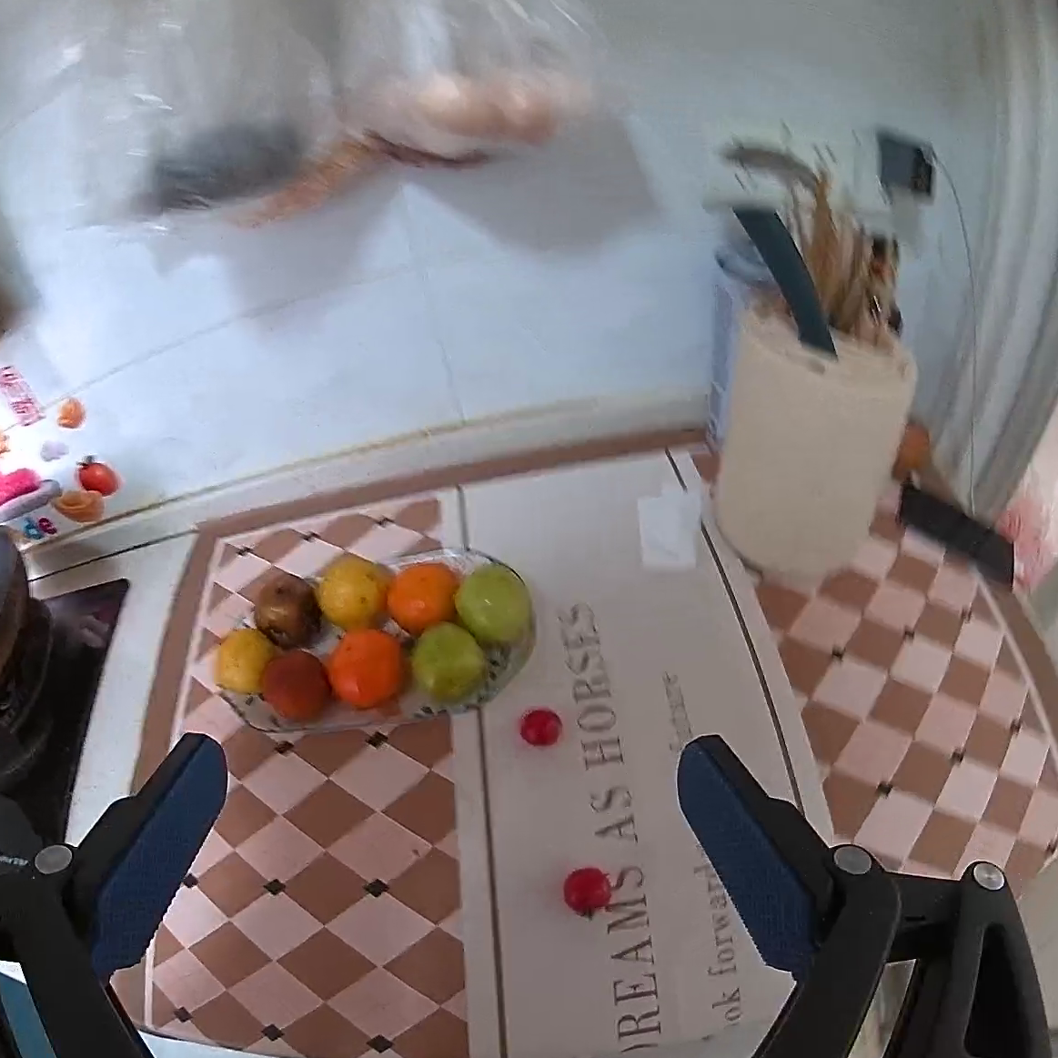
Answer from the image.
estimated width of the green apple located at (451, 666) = 0.055 metres.
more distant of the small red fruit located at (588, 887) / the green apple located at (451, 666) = The green apple.
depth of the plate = 0.427 metres.
